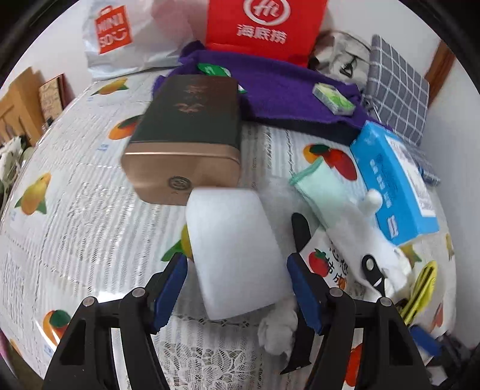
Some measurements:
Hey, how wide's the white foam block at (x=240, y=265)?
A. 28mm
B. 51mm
B
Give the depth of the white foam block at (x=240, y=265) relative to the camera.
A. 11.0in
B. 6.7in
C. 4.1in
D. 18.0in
C
